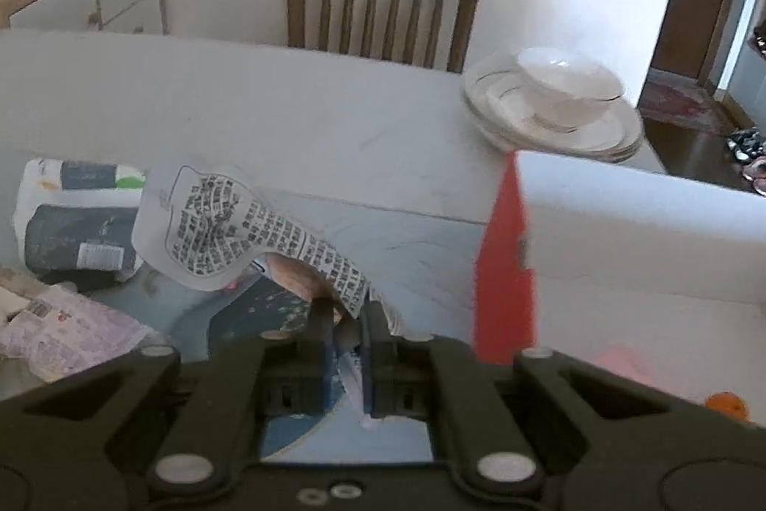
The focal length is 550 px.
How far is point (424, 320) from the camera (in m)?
0.37
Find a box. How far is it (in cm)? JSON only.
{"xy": [723, 290], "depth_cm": 37.5}
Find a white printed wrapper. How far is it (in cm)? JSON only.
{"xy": [202, 224], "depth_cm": 14.7}
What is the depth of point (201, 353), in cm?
33.1
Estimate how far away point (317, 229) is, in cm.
43.7
